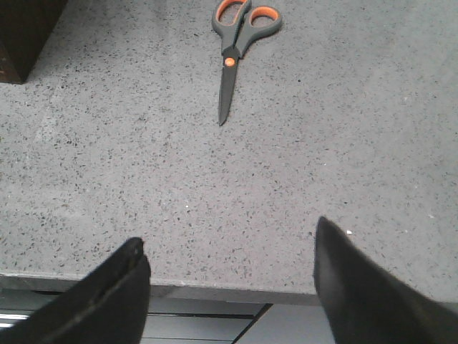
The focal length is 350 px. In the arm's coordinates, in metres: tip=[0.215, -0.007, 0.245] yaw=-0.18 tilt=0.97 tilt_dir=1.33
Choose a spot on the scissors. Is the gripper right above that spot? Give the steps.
Scissors: pixel (237, 35)
Going straight down, the gripper lands at: (216, 337)
Offset right in the image ~ 0.020 m
Offset up in the image ~ 0.307 m
Image right, in the arm's axes = (cos(yaw), sin(yaw)) = (cos(-0.18), sin(-0.18)) = (0.984, -0.179)
Image up, in the arm's axes = (-sin(yaw), cos(yaw)) = (0.179, 0.984)
Move = offset right * image right + offset up * image up = 0.020 * (0.984, -0.179) + 0.307 * (0.179, 0.984) = (0.075, 0.299) m
Target = tip + move = (0.215, -0.007) + (0.075, 0.299) = (0.290, 0.292) m
Distance to move = sqrt(0.075**2 + 0.299**2) = 0.308 m
Lined up (within 0.02 m)? 0.308 >= 0.02, so no
